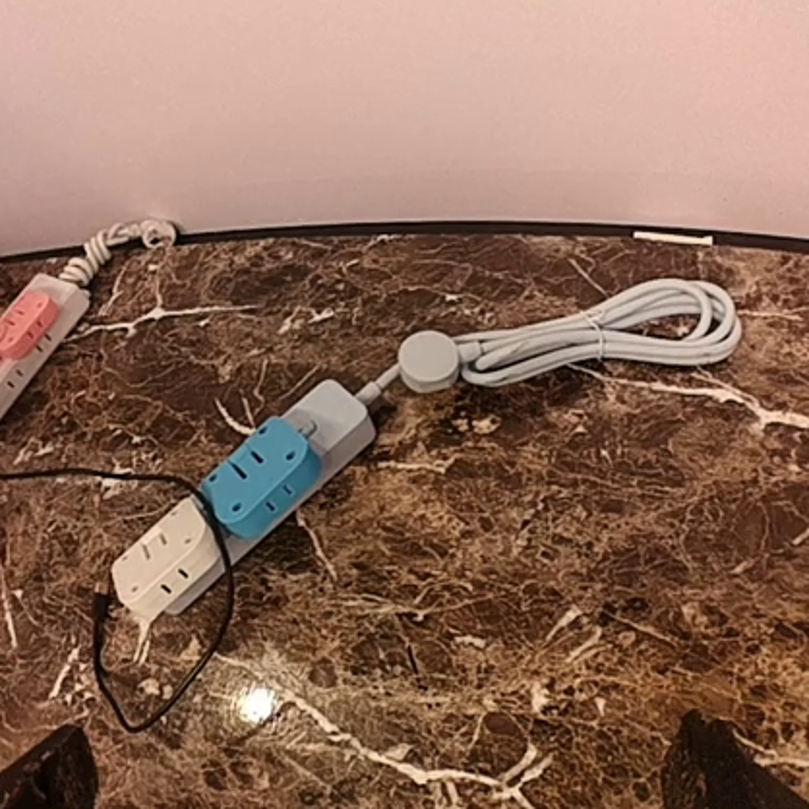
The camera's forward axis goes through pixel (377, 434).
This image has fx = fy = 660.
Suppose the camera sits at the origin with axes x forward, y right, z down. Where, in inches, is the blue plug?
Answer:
(13.9, -2.2, 0.8)
